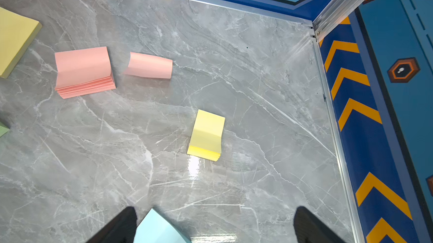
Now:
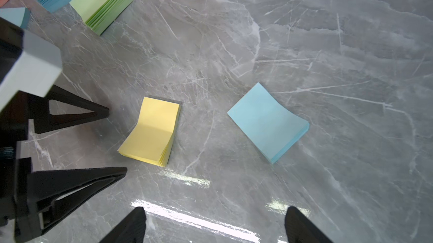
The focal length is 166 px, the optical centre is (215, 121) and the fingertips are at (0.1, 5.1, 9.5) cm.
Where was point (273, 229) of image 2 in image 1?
out of view
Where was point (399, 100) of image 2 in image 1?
[247, 200]
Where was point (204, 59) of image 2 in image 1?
[99, 190]
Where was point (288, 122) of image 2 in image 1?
[178, 242]
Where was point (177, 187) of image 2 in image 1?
out of view
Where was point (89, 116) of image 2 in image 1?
out of view
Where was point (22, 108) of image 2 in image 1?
out of view
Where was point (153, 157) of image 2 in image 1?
out of view
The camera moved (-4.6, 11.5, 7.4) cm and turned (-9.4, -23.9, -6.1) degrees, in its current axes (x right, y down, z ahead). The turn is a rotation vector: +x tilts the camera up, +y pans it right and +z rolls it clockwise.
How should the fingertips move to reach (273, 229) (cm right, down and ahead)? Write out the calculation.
Same point in image 1: out of view, so can't triangulate
Estimated depth ≈ 18.7 cm
Right of the camera ≈ 6.6 cm
Down from the camera ≈ 11.5 cm
From the fingertips = (right, down, depth) − fingertips = (6.6, 11.5, 18.7) − (0.1, 5.1, 9.5) = (6.5, 6.4, 9.2) cm
Is that point where the fingertips would close? no
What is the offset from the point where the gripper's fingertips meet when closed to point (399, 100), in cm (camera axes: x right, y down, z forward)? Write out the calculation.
Same point in image 1: (247, 200)
Lens distortion: small, but non-square pixels can throw off triangulation
Estimated depth ≈ 18.3 cm
Right of the camera ≈ 20.4 cm
Down from the camera ≈ -2.1 cm
From the fingertips = (right, down, depth) − fingertips = (20.4, -2.1, 18.3) − (0.1, 5.1, 9.5) = (20.3, -7.2, 8.8) cm
Is that point where the fingertips would close? no
